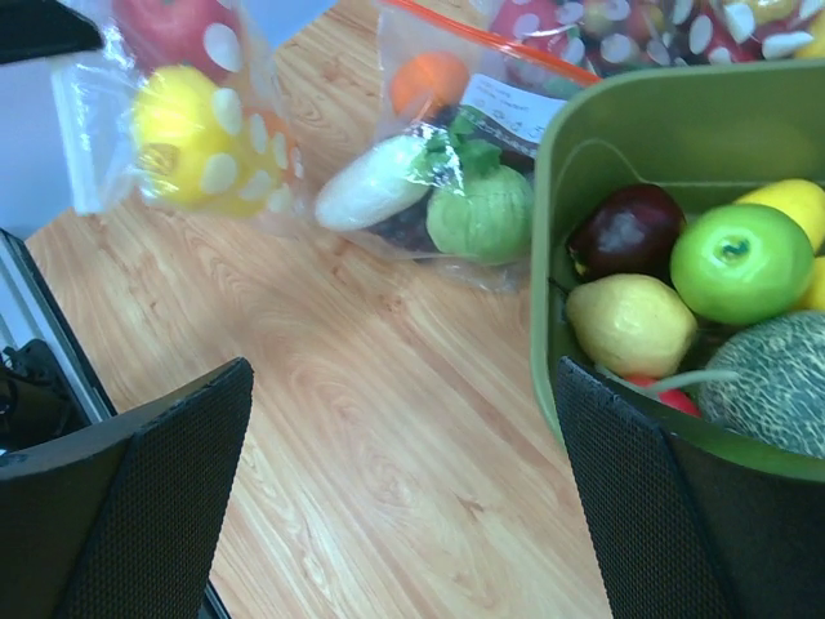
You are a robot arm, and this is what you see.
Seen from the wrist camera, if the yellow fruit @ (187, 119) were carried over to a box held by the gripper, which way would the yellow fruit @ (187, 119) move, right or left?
right

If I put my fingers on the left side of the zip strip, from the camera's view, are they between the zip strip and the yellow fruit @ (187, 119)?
yes

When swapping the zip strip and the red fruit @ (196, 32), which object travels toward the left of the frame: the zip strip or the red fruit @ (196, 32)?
the zip strip

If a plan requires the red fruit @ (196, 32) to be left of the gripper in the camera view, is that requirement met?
yes

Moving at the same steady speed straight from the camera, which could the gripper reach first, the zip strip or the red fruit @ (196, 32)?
the red fruit

